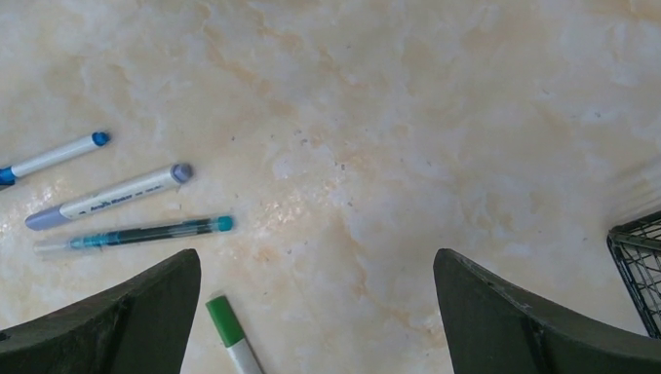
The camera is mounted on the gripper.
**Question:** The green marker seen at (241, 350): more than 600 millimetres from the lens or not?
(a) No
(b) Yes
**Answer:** a

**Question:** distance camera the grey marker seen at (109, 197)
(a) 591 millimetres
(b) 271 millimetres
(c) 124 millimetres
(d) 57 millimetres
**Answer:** b

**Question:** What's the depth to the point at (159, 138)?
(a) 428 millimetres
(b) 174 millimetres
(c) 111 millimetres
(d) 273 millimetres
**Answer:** d

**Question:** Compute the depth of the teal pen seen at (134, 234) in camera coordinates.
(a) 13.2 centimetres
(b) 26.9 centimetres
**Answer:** b

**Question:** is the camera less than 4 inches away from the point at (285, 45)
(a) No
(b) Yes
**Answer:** a

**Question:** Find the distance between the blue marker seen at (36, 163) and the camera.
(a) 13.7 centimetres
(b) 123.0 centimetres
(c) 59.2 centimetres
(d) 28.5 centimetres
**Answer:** d

